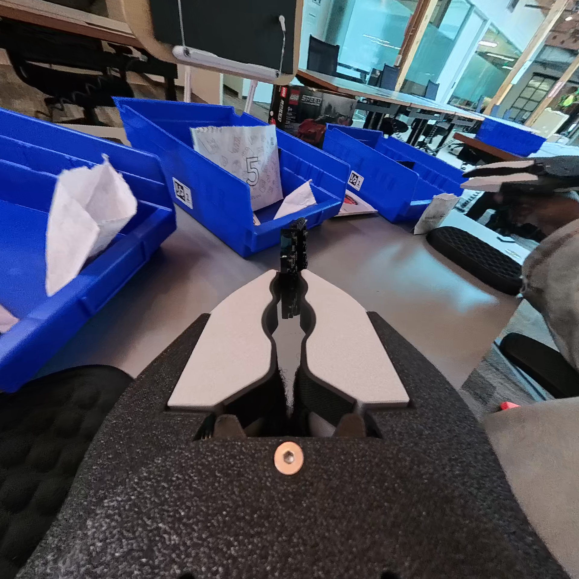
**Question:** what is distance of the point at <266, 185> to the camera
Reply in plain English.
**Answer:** Along the camera's viewing axis, the point at <266, 185> is 0.400 m out.

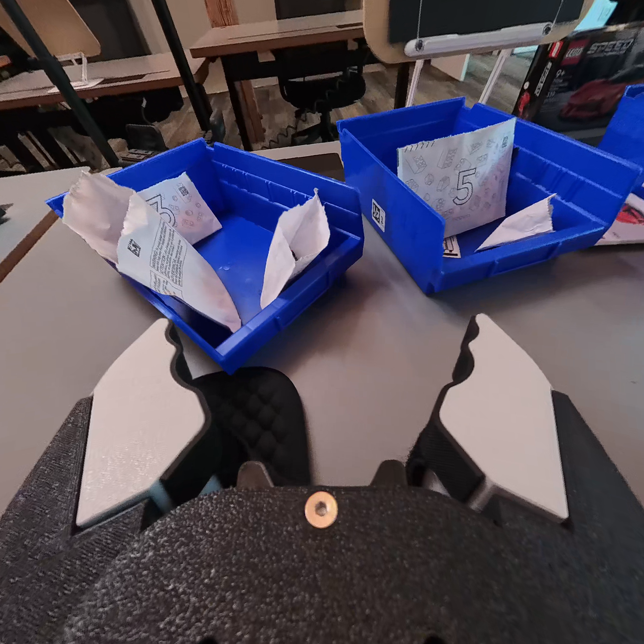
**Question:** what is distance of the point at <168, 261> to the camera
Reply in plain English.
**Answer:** Along the camera's viewing axis, the point at <168, 261> is 0.235 m out.

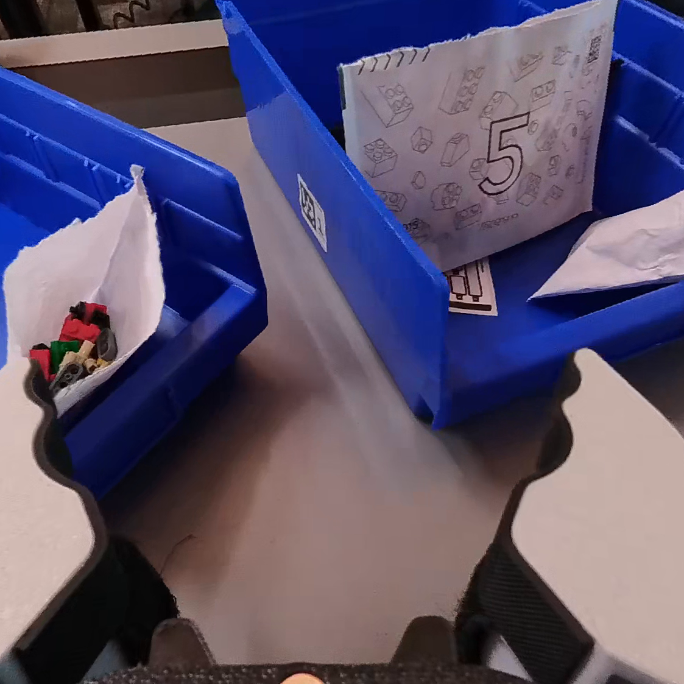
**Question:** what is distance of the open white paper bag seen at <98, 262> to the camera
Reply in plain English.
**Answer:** Along the camera's viewing axis, the open white paper bag seen at <98, 262> is 0.186 m out.

